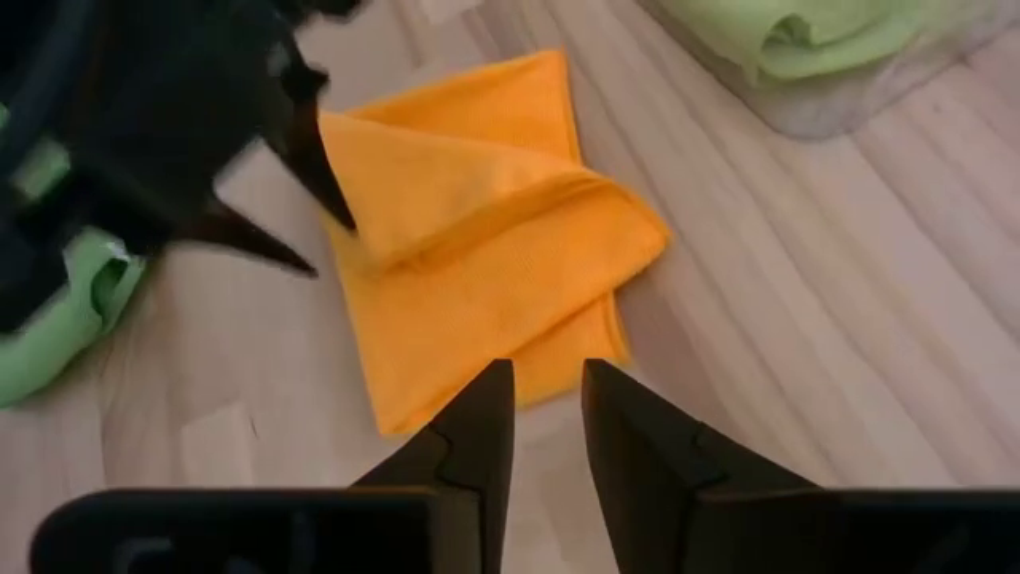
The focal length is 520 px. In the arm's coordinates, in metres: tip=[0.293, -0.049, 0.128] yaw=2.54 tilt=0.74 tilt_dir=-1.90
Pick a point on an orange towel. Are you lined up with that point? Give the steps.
Orange towel: at (477, 239)
Spot straight below the gripper: (605, 432)
Error right in the picture ~ -0.058 m
Error up in the picture ~ 0.096 m
Picture right, in the arm's axes = (cos(yaw), sin(yaw)) = (cos(2.54), sin(2.54)) = (-0.824, 0.566)
Picture up, in the arm's axes = (-sin(yaw), cos(yaw)) = (-0.566, -0.824)
Move = error right * picture right + error up * picture up = -0.058 * (-0.824, 0.566) + 0.096 * (-0.566, -0.824) = (-0.007, -0.112) m
Target = tip + move = (0.293, -0.049) + (-0.007, -0.112) = (0.286, -0.161) m
Length of the move = sqrt((-0.007)**2 + (-0.112)**2) = 0.112 m
Lined up (within 0.02 m)? 0.112 >= 0.02, so no
